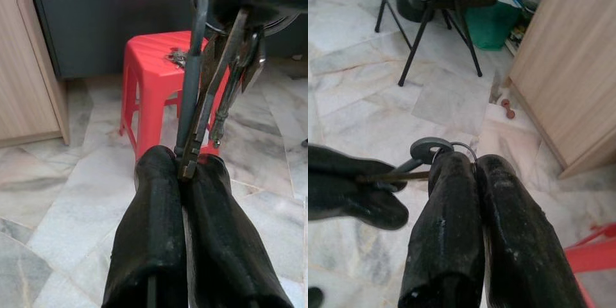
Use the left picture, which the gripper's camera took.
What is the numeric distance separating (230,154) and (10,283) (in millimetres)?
901

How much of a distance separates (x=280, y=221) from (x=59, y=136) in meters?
0.922

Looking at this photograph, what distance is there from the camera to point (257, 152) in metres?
1.121

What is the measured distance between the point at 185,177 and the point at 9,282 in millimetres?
876

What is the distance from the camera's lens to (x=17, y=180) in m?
0.990

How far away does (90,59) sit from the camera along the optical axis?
104.2cm

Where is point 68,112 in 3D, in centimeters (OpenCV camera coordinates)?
(-41.1, -20.1, 126.3)

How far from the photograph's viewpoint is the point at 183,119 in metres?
0.086

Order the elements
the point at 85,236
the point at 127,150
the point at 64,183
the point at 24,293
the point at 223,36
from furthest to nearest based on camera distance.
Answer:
the point at 127,150 > the point at 64,183 > the point at 85,236 > the point at 24,293 > the point at 223,36

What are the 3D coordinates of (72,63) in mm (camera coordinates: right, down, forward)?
(-324, -360, 1038)

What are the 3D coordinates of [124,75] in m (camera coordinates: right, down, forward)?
(-0.105, -0.283, 0.936)

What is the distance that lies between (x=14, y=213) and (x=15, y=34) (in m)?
0.577

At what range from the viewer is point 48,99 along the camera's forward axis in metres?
0.939

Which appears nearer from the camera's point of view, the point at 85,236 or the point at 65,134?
the point at 85,236

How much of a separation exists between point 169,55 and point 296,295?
0.789m

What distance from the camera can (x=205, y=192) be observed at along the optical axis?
69 mm

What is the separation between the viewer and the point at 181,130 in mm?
84

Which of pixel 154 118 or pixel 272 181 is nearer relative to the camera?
pixel 154 118

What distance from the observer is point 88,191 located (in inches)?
37.92

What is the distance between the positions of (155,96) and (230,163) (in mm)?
500

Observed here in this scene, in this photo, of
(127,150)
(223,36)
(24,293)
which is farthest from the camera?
(127,150)

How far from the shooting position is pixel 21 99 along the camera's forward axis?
91.4 cm

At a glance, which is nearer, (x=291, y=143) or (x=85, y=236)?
(x=85, y=236)
